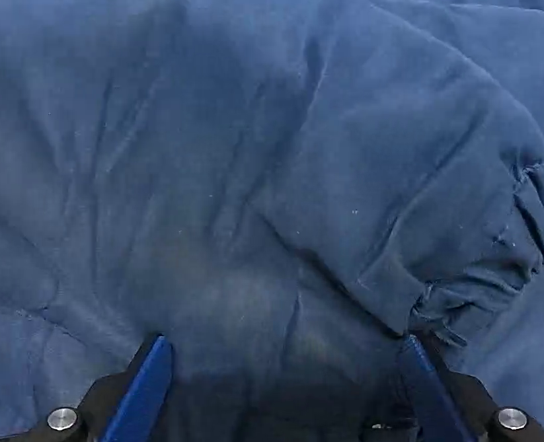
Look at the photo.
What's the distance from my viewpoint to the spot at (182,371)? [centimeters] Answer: 11.0 cm.
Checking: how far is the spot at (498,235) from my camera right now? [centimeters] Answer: 9.7 cm.
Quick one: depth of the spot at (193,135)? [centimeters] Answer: 11.6 cm.
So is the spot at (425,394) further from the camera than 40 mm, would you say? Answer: Yep.
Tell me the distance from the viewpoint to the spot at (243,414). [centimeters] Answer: 10.7 cm.
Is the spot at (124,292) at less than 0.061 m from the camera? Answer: Nope.
